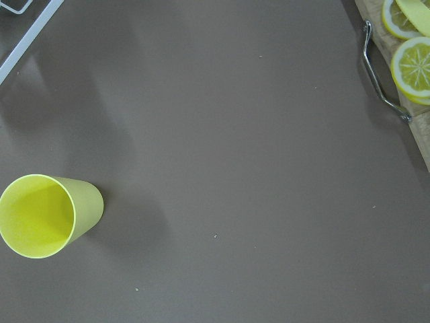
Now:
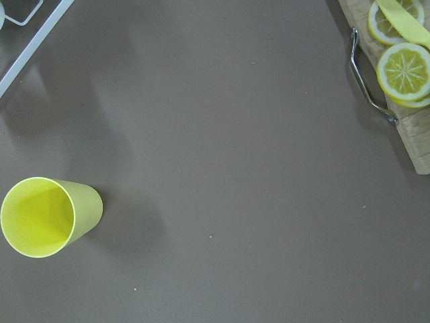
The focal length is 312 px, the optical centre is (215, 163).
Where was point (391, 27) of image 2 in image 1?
[406, 20]
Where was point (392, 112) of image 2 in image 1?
[405, 109]
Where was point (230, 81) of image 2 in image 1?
[236, 75]
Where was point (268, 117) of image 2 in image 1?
[276, 113]
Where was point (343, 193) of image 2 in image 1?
[353, 192]
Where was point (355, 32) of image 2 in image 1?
[368, 25]
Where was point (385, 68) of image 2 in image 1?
[400, 64]
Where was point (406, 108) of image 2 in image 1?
[420, 105]
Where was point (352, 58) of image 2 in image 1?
[364, 53]
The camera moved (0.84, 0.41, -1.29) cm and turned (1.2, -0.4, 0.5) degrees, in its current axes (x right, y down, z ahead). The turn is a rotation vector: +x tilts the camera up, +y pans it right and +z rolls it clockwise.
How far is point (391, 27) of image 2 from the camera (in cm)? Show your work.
In image 1: (406, 20)
Lens distortion: small
With the camera's turn undone = (406, 20) rotated by (-1.2, 0.4, -0.5) degrees = (406, 26)
Disparity in x = 406 - 391 = 15 px
Pixels from centre = 406 - 215 = 191 px
Depth = (focal length · move right - pixels from centre · move ahead) / disparity = (312 · 0.84 - 191 · (-1.29)) / 15 = (262.08 - (-246.39)) / 15 = 508.47 / 15 = 33.9 cm
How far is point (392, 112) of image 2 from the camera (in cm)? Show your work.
In image 1: (405, 109)
Lens distortion: small
With the camera's turn undone = (405, 109) rotated by (-1.2, 0.4, -0.5) degrees = (407, 114)
Disparity in x = 407 - 392 = 15 px
Pixels from centre = 407 - 215 = 192 px
Depth = (focal length · move right - pixels from centre · move ahead) / disparity = (312 · 0.84 - 192 · (-1.29)) / 15 = (262.08 - (-247.68)) / 15 = 509.76 / 15 = 34.0 cm
